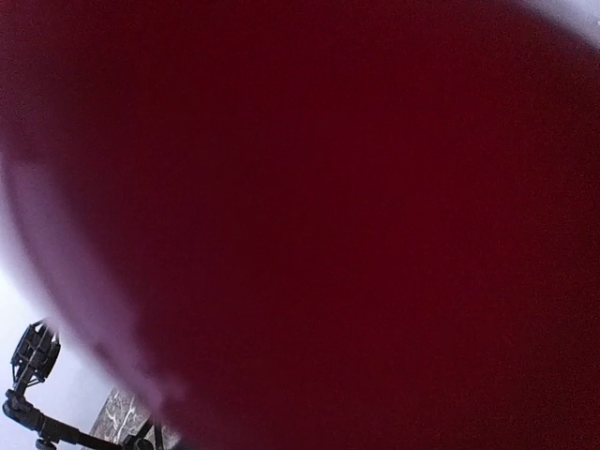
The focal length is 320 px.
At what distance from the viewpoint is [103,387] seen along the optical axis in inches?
18.46

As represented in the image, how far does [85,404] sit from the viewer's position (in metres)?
0.44

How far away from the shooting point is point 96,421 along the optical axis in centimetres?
42.8

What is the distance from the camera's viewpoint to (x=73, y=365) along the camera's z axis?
1.455 feet
